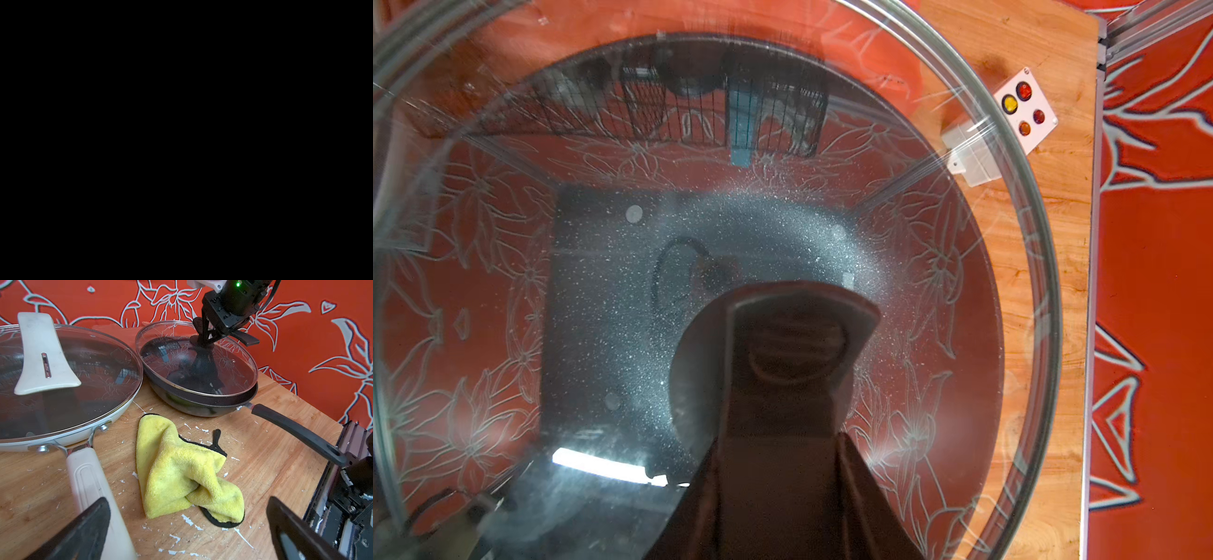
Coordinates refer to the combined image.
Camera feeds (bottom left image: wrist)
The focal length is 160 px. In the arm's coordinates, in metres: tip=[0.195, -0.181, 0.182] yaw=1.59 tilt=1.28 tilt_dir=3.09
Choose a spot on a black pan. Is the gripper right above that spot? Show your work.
Black pan: pixel (202, 404)
Spot straight below the gripper: (160, 551)
Error right in the picture ≈ 0.051 m
Error up in the picture ≈ 0.201 m
Picture right, in the arm's axes = (cos(yaw), sin(yaw)) = (cos(1.59), sin(1.59)) = (-0.019, 1.000)
Picture up, in the arm's axes = (-sin(yaw), cos(yaw)) = (-1.000, -0.019)
Move = error right × picture right + error up × picture up = 0.051 × (-0.019, 1.000) + 0.201 × (-1.000, -0.019) = (-0.202, 0.047) m
Goal = tip + move = (0.195, -0.181) + (-0.202, 0.047) = (-0.007, -0.134) m
Distance to move = √((-0.202)² + 0.047²) = 0.207 m
Lined up (within 0.02 m)? 0.207 ≥ 0.02, so no
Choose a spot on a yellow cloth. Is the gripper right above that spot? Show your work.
Yellow cloth: pixel (178, 471)
Spot straight below the gripper: (160, 551)
Error right in the picture ≈ 0.010 m
Error up in the picture ≈ 0.073 m
Picture right, in the arm's axes = (cos(yaw), sin(yaw)) = (cos(1.59), sin(1.59)) = (-0.019, 1.000)
Picture up, in the arm's axes = (-sin(yaw), cos(yaw)) = (-1.000, -0.019)
Move = error right × picture right + error up × picture up = 0.010 × (-0.019, 1.000) + 0.073 × (-1.000, -0.019) = (-0.073, 0.009) m
Goal = tip + move = (0.195, -0.181) + (-0.073, 0.009) = (0.122, -0.172) m
Distance to move = √((-0.073)² + 0.009²) = 0.074 m
Lined up (within 0.02 m)? 0.074 ≥ 0.02, so no
